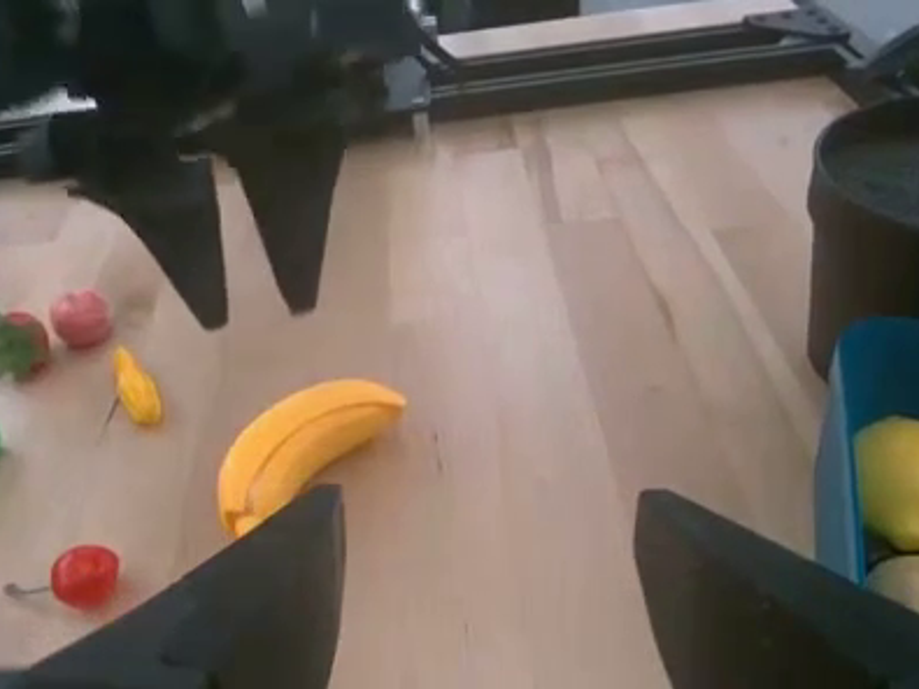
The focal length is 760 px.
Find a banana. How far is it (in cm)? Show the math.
Location: (336, 415)
Endpoints: (219, 500), (371, 385)
Span in pixels = √((371 − 219)² + (500 − 385)²) = 191 px
Physical span ≈ 8.2 cm
Distance from the camera = focal length × physical span / span in pixels = 760 × 8.2 / 191 = 32.6 cm
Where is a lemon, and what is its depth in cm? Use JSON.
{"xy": [915, 469], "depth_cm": 25.6}
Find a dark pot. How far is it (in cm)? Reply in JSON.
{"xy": [894, 268], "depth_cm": 27.2}
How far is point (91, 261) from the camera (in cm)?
50.1
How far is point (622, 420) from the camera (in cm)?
34.4
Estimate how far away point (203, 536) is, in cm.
32.3
